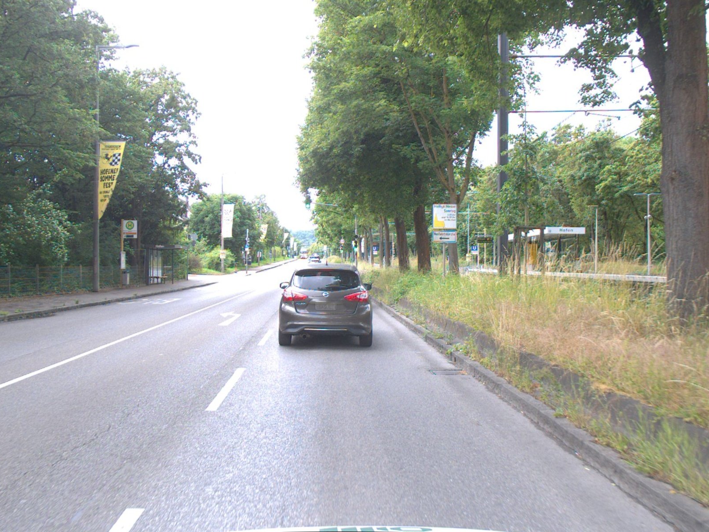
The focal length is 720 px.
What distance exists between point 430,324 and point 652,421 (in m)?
10.3

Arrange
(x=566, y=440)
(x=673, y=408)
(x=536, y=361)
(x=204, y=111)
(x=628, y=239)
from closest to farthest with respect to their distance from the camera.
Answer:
(x=673, y=408) < (x=566, y=440) < (x=536, y=361) < (x=628, y=239) < (x=204, y=111)

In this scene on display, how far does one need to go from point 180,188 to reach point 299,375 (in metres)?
37.8

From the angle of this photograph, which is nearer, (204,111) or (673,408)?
(673,408)

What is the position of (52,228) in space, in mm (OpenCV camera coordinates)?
(-11450, -1364, 26846)

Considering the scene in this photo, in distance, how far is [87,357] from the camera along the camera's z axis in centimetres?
1131

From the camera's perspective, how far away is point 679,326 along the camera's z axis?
9.26m

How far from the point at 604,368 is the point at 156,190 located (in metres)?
43.4

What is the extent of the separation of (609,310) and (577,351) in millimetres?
2266

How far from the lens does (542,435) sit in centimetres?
657

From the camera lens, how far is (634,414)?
5957mm

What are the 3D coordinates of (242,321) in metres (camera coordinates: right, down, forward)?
(-2.95, 1.38, 18.69)

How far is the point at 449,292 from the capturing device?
56.2 ft

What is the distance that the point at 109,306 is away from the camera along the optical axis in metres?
25.7

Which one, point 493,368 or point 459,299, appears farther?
point 459,299

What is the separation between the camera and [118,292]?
3441 centimetres

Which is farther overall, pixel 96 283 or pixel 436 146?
pixel 96 283

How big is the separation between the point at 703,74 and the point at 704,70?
4.96ft

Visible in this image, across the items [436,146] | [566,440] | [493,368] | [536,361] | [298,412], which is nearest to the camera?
[566,440]

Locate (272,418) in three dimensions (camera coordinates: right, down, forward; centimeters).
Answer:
(-83, 147, 723)

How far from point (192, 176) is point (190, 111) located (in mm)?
4103

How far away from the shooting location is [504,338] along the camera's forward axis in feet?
34.7

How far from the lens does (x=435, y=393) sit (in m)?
8.65
